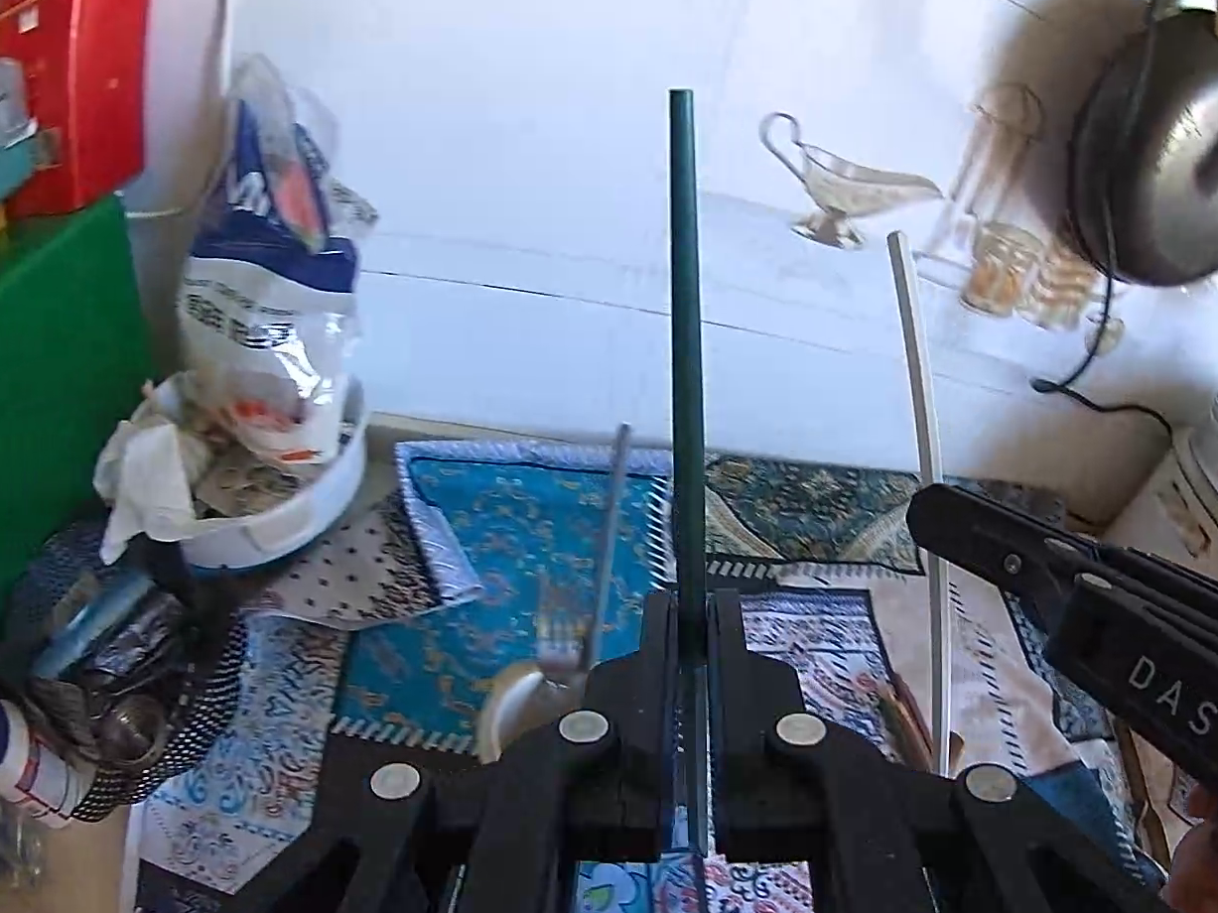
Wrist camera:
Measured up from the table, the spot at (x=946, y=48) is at 40.5 cm.
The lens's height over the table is 36.7 cm.
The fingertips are 25.9 cm off the table.
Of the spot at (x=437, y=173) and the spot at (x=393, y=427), the spot at (x=393, y=427) is lower.
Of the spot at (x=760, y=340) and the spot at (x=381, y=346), the spot at (x=760, y=340) is higher.
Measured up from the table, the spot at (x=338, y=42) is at 33.3 cm.
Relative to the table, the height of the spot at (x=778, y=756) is 29.3 cm.
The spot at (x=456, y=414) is 5.1 cm above the table.
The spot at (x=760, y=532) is 0.0 cm above the table.
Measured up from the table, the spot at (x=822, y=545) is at 0.0 cm.
